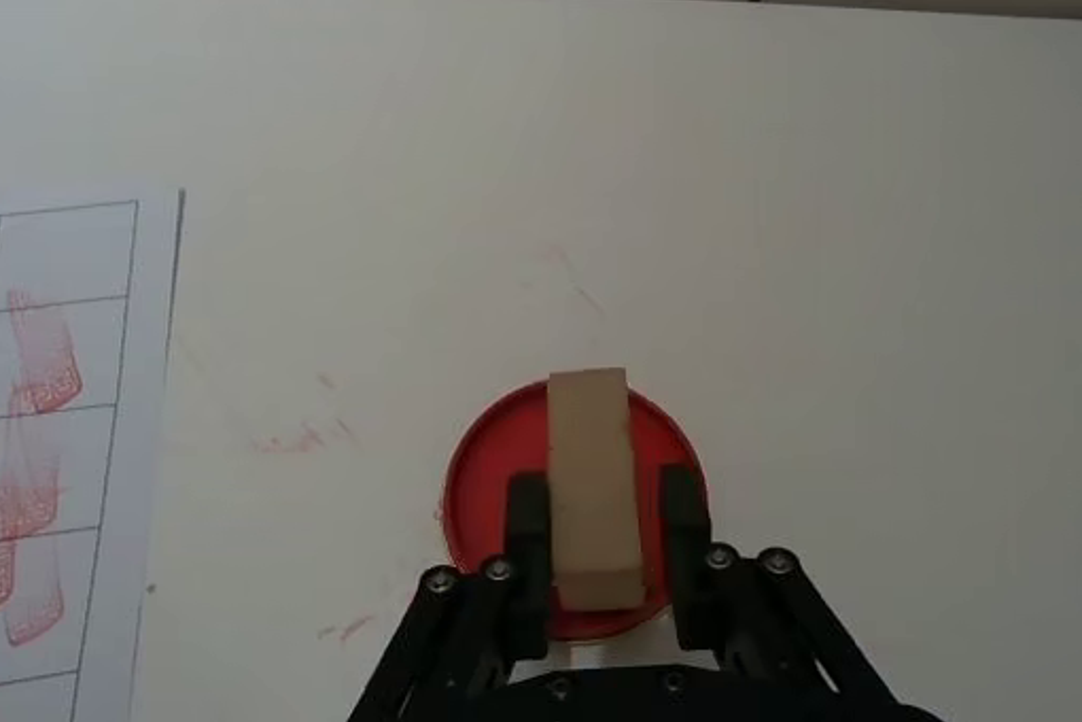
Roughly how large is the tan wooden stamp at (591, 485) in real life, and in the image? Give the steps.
True span ≈ 5.0 cm
Opposite edges: (583, 370), (601, 611)
Span in pixels = √((601 - 583)² + (611 - 370)²) = 242 px
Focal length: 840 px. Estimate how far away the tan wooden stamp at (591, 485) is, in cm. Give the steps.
Depth = focal length × true span / span in pixels = 840 × 5.0 / 242 = 17.4 cm
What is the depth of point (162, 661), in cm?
20.1
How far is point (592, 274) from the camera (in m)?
0.262
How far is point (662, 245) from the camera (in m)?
0.268
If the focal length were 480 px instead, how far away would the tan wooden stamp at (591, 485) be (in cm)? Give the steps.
Depth = focal length × true span / span in pixels = 480 × 5.0 / 242 = 9.9 cm
